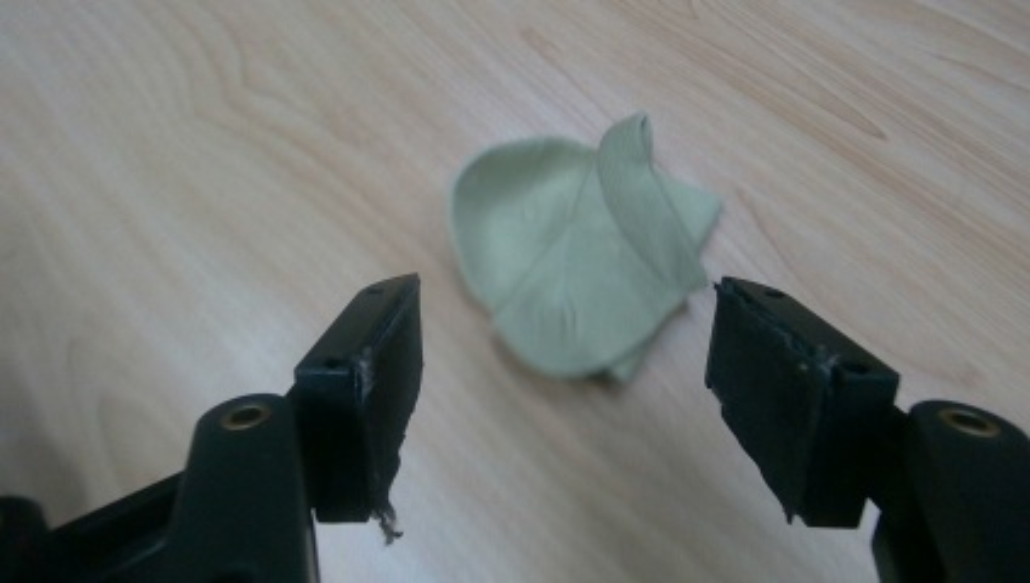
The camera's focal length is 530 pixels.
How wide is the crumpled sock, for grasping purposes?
approx. 0.080 metres

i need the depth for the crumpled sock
approx. 0.188 metres

